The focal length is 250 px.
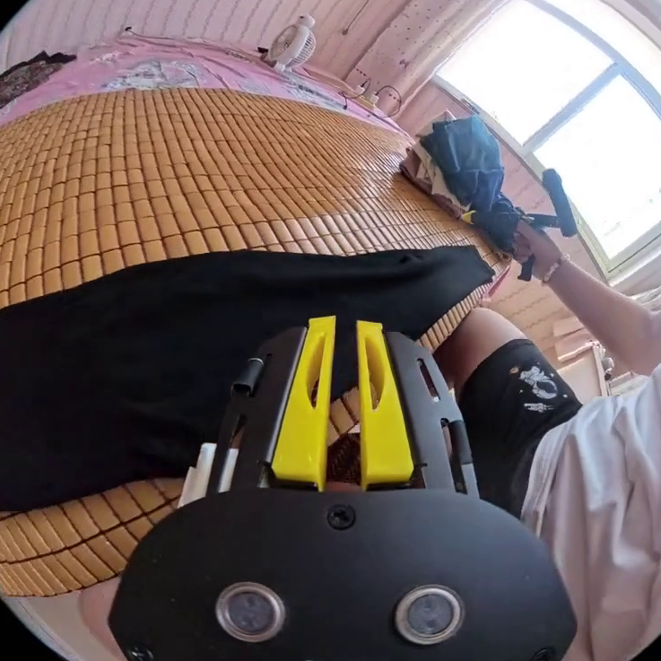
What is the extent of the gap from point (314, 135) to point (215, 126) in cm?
24.8

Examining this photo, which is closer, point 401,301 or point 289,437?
point 289,437

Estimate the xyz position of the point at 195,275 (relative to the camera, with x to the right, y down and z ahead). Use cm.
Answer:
(-13.2, -5.2, 22.5)

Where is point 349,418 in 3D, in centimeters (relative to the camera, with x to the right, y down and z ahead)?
(1.8, 9.0, 25.0)

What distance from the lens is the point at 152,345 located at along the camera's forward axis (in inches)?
7.28

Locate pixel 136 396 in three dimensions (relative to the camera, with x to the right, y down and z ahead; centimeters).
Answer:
(-15.3, 5.3, 16.3)

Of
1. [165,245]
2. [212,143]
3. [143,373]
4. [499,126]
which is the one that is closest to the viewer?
[143,373]

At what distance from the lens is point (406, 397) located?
80 mm

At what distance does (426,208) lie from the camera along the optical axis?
1.980ft

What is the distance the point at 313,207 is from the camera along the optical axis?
374mm

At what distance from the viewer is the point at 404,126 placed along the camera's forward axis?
51.79 inches

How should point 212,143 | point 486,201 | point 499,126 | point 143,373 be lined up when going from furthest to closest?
point 499,126 → point 486,201 → point 212,143 → point 143,373

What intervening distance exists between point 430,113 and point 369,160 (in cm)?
127.1

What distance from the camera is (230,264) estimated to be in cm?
24.7

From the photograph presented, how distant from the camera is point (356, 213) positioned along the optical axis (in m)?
0.423

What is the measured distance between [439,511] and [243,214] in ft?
1.130

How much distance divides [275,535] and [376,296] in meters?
0.311

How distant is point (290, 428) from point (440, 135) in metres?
0.782

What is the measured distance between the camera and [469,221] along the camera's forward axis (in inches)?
27.34

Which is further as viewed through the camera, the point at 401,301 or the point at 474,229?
the point at 474,229

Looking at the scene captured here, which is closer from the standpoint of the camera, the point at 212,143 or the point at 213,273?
the point at 213,273

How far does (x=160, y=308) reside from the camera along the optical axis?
19.8 centimetres

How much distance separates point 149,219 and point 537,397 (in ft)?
1.812
